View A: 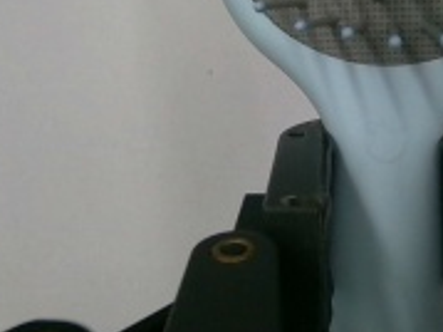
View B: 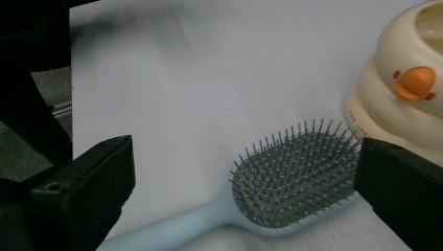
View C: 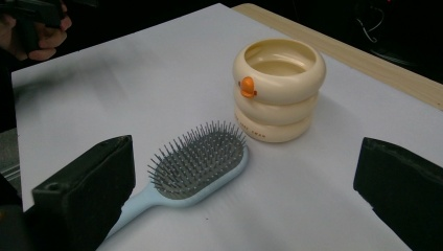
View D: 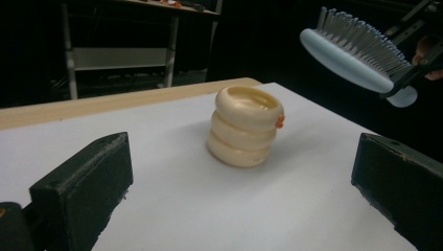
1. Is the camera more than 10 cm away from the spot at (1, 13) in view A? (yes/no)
Yes
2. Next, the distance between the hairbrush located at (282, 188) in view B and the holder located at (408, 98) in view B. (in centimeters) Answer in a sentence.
The hairbrush located at (282, 188) in view B and the holder located at (408, 98) in view B are 10.2 cm apart.
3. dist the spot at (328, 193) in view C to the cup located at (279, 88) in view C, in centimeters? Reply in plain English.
Straight-line distance, the spot at (328, 193) in view C to the cup located at (279, 88) in view C: 12.6 cm.
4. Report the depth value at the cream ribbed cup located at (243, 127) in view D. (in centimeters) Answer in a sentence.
The z-distance from the camera to the cream ribbed cup located at (243, 127) in view D is 30.6 cm.
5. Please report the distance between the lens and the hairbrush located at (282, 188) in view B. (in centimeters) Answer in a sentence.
The z-distance from the camera to the hairbrush located at (282, 188) in view B is 17.3 cm.
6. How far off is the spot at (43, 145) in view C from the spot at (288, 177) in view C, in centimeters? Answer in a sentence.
The spot at (288, 177) in view C and the spot at (43, 145) in view C sit about 33.7 cm from each other.
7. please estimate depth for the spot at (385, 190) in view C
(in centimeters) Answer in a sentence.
The distance from the camera to the spot at (385, 190) in view C comes out to 7.1 cm.
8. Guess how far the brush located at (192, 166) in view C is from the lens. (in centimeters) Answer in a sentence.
By my estimate, the brush located at (192, 166) in view C is 25.0 cm from the camera.
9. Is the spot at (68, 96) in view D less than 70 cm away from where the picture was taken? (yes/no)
No
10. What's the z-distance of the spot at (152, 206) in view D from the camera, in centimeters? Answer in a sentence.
The spot at (152, 206) in view D appears at a camera distance of 25.7 cm.
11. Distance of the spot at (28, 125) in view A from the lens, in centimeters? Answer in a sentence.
The depth of the spot at (28, 125) in view A is 22.5 cm.
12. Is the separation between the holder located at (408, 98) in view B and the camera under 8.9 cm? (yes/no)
No
